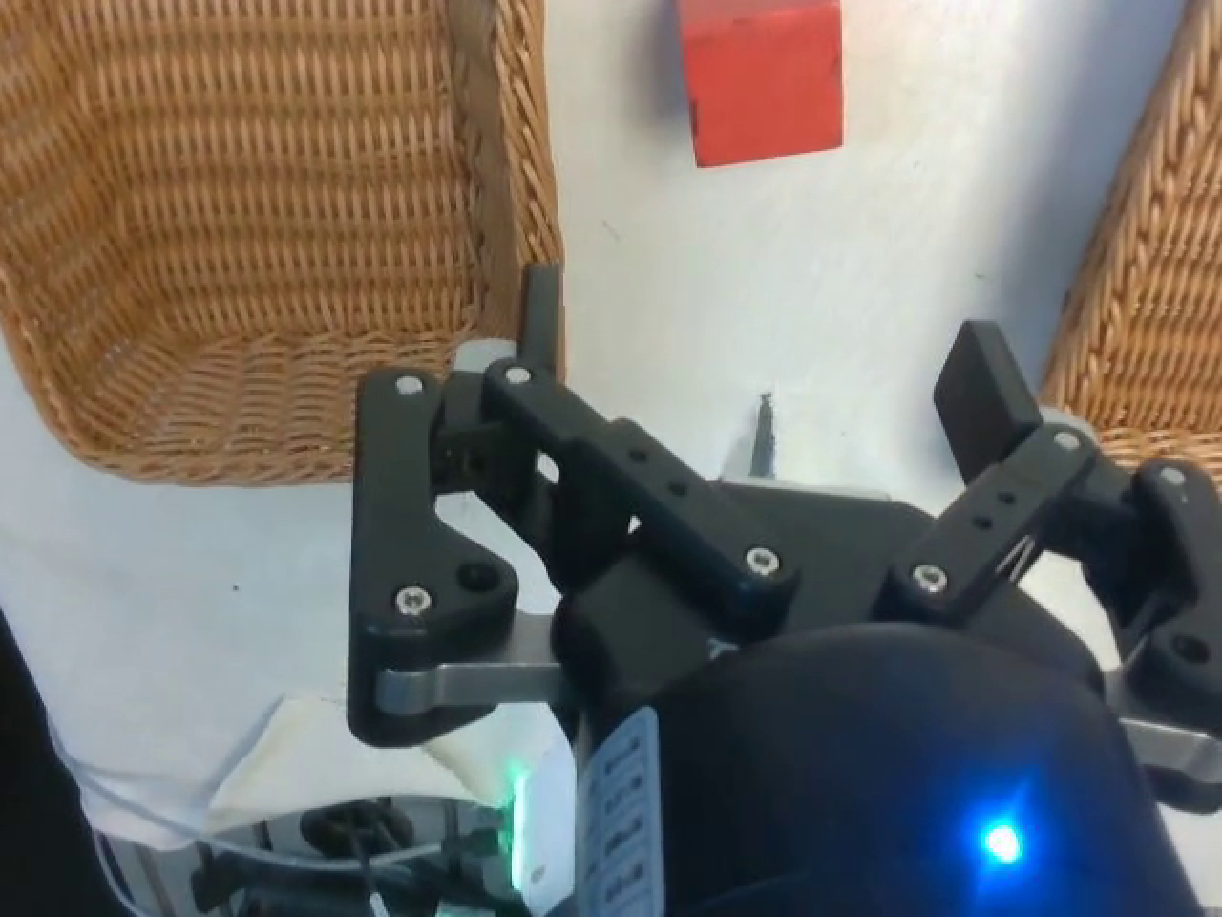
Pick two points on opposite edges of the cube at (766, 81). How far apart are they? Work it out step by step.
Actual span ≈ 4.8 cm
Endpoints: (686, 84), (843, 79)
Span in pixels = √((843 − 686)² + (84 − 79)²) = 157 px
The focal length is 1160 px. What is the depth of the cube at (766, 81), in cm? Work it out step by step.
Distance from the camera = focal length × actual span ÷ span in pixels = 1160 × 4.8 ÷ 157 = 35.5 cm
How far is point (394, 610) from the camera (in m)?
0.140
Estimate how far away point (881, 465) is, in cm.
53.0
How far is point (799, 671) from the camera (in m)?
0.116
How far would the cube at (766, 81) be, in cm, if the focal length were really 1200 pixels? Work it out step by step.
Distance from the camera = focal length × actual span ÷ span in pixels = 1200 × 4.8 ÷ 157 = 36.7 cm
